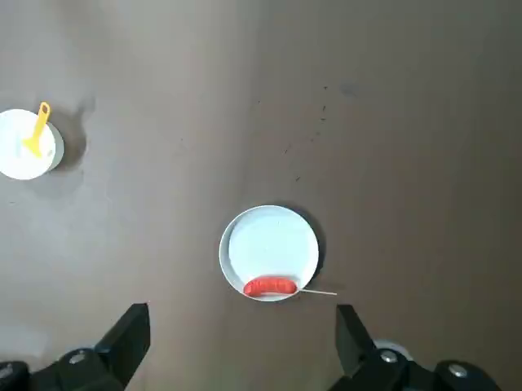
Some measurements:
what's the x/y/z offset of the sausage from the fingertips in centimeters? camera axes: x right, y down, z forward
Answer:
(2.2, 10.8, 42.7)
